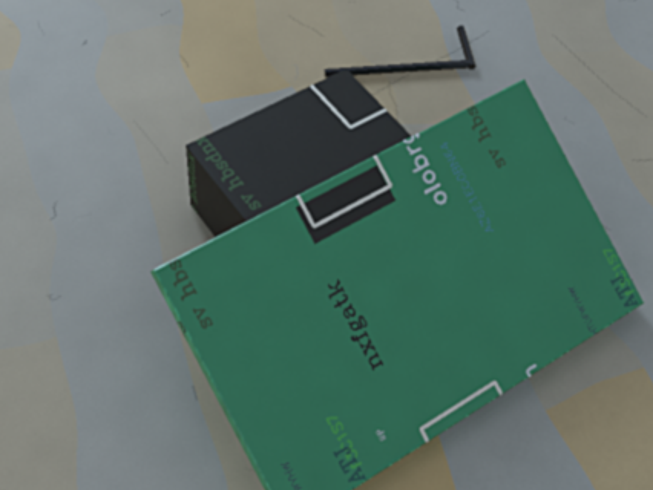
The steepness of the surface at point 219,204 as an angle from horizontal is 90°.
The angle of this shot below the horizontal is 54°.
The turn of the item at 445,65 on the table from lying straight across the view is 7°.
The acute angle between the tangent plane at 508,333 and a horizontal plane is 31°.
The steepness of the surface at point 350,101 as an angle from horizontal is 0°.
